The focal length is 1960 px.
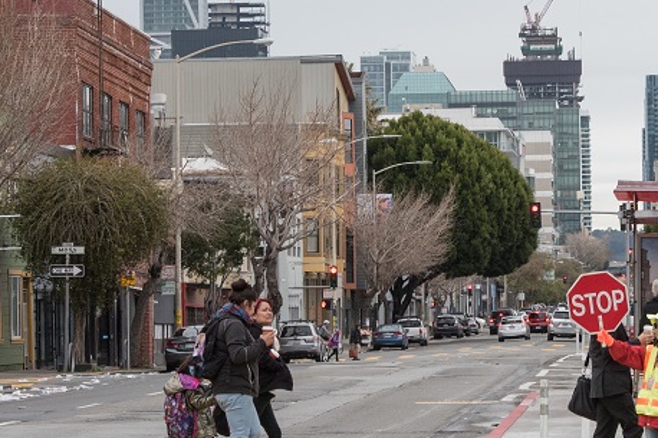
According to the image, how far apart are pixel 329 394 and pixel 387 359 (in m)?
25.9

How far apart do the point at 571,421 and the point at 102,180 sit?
27.1m

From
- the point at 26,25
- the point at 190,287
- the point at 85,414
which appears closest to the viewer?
the point at 85,414

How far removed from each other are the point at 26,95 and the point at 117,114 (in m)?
20.1

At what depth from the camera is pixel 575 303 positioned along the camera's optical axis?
58.3 feet

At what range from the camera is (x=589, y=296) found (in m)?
17.7

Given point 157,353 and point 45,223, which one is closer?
point 45,223

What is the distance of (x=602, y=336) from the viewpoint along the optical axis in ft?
54.7

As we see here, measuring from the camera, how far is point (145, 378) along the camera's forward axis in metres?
48.4

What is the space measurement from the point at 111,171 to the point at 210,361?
117ft

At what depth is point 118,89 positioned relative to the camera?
6563 centimetres

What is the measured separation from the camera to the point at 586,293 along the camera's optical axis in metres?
17.8

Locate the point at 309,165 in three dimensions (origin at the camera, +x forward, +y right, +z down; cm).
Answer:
(6825, -68, -185)

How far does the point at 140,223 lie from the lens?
52468 mm

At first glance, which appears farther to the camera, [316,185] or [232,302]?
[316,185]

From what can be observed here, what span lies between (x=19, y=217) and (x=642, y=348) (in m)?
37.9

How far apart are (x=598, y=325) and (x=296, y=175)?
4871 centimetres

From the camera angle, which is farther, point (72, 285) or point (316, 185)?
point (316, 185)

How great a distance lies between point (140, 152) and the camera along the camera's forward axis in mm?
61043

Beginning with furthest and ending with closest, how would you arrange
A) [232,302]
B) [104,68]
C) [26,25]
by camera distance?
[104,68] → [26,25] → [232,302]

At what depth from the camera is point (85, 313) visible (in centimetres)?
5496

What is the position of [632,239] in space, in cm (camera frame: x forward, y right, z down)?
(3033, 466, 31)

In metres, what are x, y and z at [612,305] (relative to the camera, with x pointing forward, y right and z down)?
(17.61, 2.53, 0.77)
